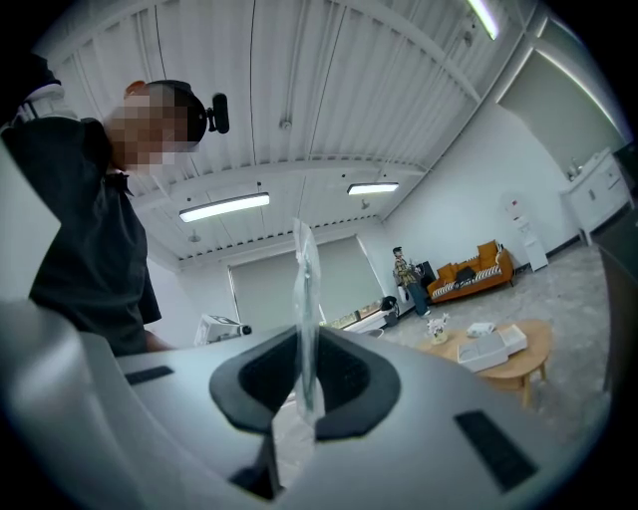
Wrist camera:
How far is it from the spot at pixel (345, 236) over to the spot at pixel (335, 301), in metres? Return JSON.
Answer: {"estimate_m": 1.82}
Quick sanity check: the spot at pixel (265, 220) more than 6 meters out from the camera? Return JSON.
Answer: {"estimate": false}
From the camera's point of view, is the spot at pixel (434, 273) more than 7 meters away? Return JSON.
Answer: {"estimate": false}
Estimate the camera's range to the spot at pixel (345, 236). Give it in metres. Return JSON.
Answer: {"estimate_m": 4.20}
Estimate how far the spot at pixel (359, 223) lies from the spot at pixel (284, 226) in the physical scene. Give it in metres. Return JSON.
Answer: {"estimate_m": 2.31}
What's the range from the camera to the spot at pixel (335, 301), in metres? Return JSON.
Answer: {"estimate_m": 3.58}
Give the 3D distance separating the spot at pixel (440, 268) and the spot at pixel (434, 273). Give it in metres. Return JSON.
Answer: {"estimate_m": 0.35}
